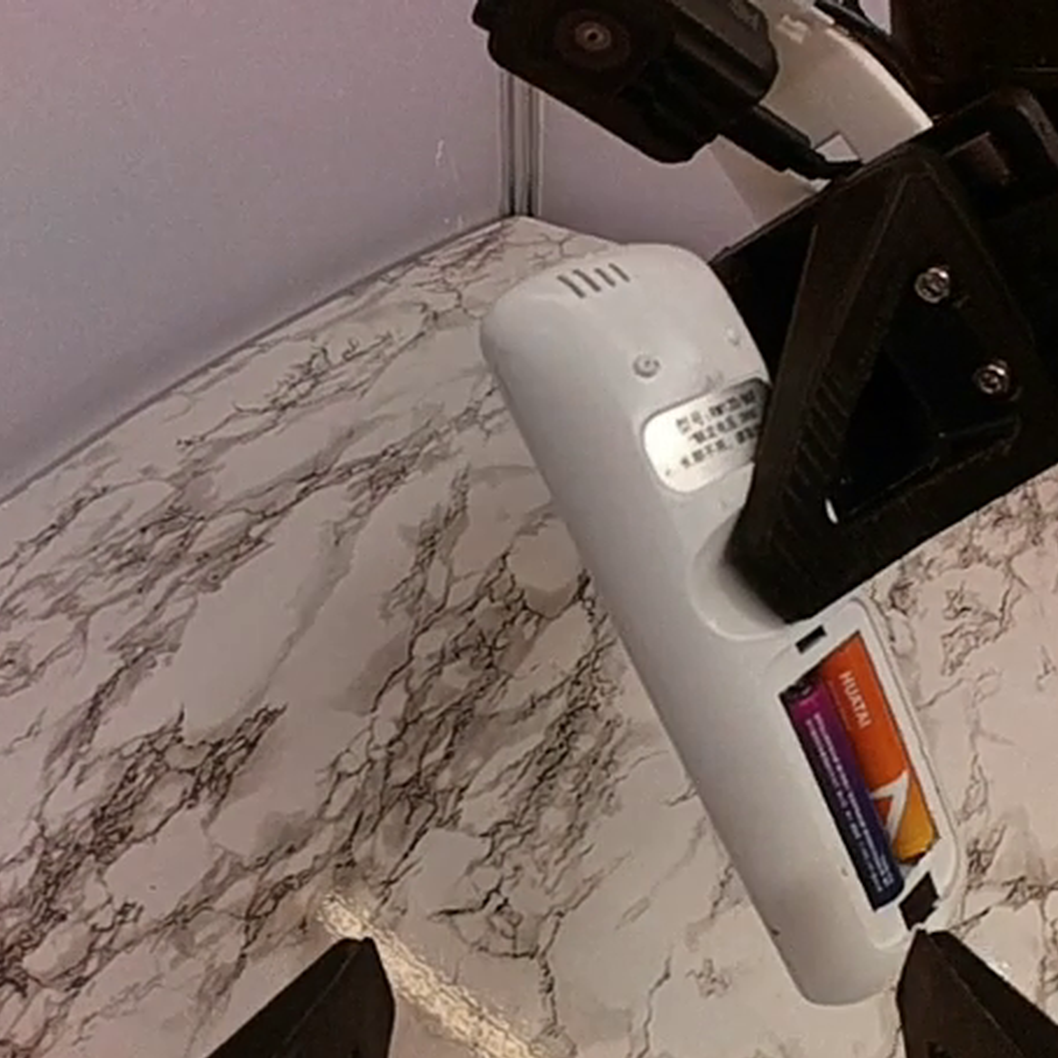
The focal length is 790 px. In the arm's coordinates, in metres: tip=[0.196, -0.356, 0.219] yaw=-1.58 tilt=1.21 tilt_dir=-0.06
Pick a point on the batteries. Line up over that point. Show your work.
Batteries: at (865, 767)
Spot straight below the gripper: below the picture
Offset right in the picture ≈ 0.038 m
Offset up in the picture ≈ 0.037 m
Picture right, in the arm's axes = (cos(yaw), sin(yaw)) = (cos(-1.58), sin(-1.58)) = (-0.009, -1.000)
Picture up, in the arm's axes = (-sin(yaw), cos(yaw)) = (1.000, -0.009)
Move = offset right × picture right + offset up × picture up = 0.038 × (-0.009, -1.000) + 0.037 × (1.000, -0.009) = (0.037, -0.038) m
Goal = tip + move = (0.196, -0.356) + (0.037, -0.038) = (0.233, -0.394) m
Distance to move = √(0.037² + (-0.038)²) = 0.053 m
Lined up before the move (within 0.02 m)? 0.053 ≥ 0.02, so no
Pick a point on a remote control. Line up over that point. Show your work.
Remote control: at (656, 502)
Spot straight below the gripper: below the picture
Offset right in the picture ≈ -0.001 m
Offset up in the picture ≈ 0.057 m
Picture right, in the arm's axes = (cos(yaw), sin(yaw)) = (cos(-1.58), sin(-1.58)) = (-0.009, -1.000)
Picture up, in the arm's axes = (-sin(yaw), cos(yaw)) = (1.000, -0.009)
Move = offset right × picture right + offset up × picture up = -0.001 × (-0.009, -1.000) + 0.057 × (1.000, -0.009) = (0.057, 0.000) m
Goal = tip + move = (0.196, -0.356) + (0.057, 0.000) = (0.253, -0.356) m
Distance to move = √(0.057² + 0.000²) = 0.057 m
Lined up before the move (within 0.02 m)? 0.057 ≥ 0.02, so no
